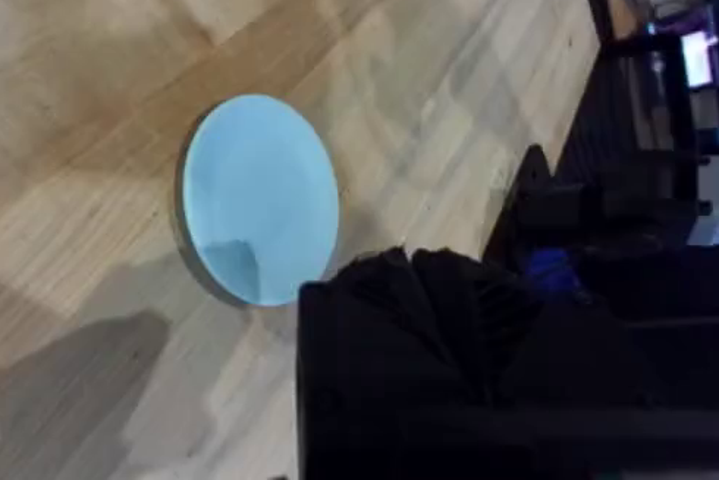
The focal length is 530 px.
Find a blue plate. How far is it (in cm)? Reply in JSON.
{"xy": [260, 197], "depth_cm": 29.0}
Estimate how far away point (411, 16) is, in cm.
43.8
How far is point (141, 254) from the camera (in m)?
0.240
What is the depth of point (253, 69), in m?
0.302
